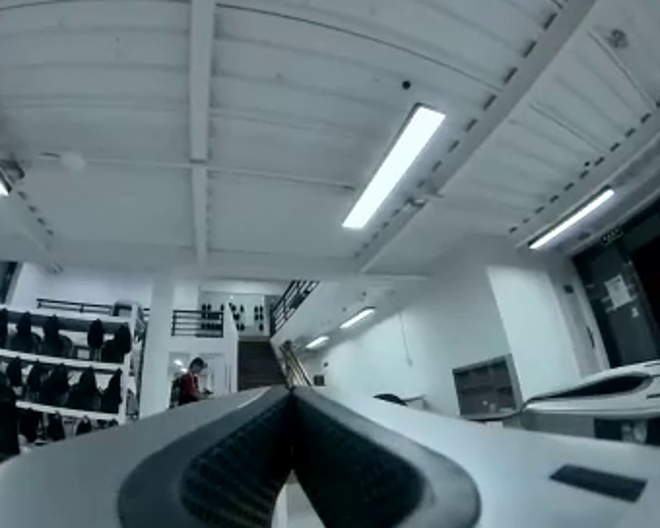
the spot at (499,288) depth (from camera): 140.4 inches
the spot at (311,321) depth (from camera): 221.1 inches
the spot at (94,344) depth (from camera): 80.1 inches
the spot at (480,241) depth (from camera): 149.4 inches
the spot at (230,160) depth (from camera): 85.4 inches
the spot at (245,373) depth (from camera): 223.6 inches
